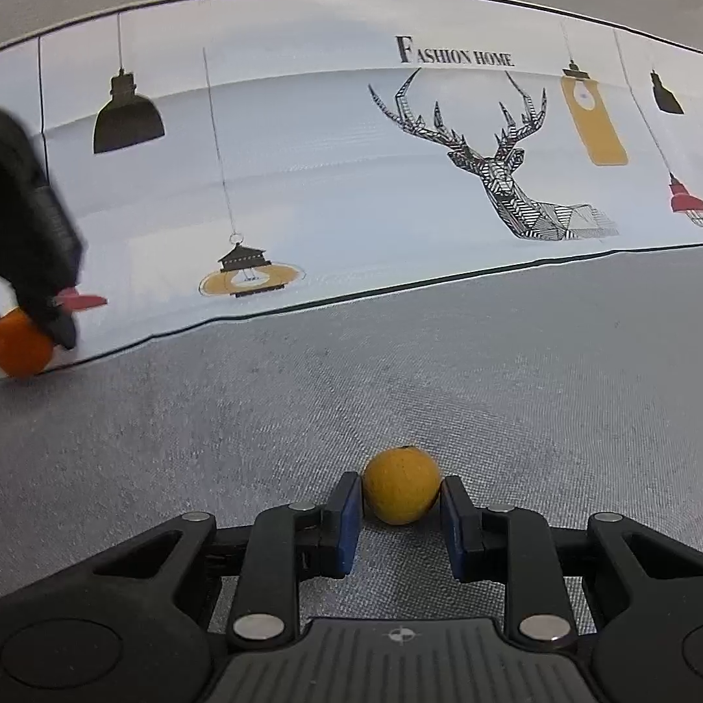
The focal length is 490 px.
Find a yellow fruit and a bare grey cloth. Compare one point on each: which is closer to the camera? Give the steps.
Yellow fruit: pixel (400, 485), depth ~ 13.1 cm
Bare grey cloth: pixel (602, 406), depth ~ 20.4 cm
Comparison: 13.1 < 20.4
Closer to the camera: yellow fruit
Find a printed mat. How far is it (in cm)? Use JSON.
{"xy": [342, 153], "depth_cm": 35.3}
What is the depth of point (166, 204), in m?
0.310
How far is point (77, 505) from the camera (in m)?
0.144
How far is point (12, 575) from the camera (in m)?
0.116
